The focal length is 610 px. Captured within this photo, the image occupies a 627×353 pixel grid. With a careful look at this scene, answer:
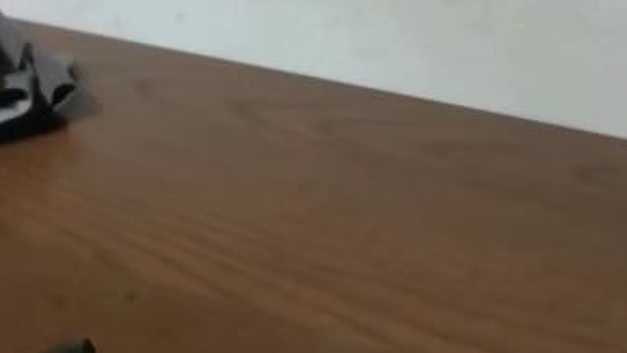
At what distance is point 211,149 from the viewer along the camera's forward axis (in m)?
0.53

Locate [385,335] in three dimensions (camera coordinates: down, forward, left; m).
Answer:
(0.089, 0.339, -0.041)

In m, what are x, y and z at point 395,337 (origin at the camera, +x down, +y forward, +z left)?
(0.089, 0.338, -0.046)

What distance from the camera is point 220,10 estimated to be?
69.4cm

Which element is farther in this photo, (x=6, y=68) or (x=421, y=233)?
(x=6, y=68)

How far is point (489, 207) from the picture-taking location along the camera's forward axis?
45.4 cm

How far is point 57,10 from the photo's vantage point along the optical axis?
0.80 m

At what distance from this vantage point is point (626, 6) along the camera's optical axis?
1.667 feet

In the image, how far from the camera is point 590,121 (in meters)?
0.57

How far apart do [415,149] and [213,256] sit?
0.705 ft

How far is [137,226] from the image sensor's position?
1.414ft

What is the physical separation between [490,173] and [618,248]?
12.5 cm

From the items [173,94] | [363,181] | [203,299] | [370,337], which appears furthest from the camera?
[173,94]

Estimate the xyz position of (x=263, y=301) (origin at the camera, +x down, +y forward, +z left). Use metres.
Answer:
(0.073, 0.364, 0.028)

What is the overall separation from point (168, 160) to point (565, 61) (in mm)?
370

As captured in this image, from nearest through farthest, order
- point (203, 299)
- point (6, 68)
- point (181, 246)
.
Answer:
point (203, 299) → point (181, 246) → point (6, 68)

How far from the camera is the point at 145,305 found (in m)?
0.36

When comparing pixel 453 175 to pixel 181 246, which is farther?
pixel 453 175

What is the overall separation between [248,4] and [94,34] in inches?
8.64

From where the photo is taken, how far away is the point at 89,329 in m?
0.35

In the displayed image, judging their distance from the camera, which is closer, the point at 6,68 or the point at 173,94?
the point at 6,68

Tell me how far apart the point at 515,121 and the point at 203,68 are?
0.34 meters

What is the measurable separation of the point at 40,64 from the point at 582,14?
0.49 meters
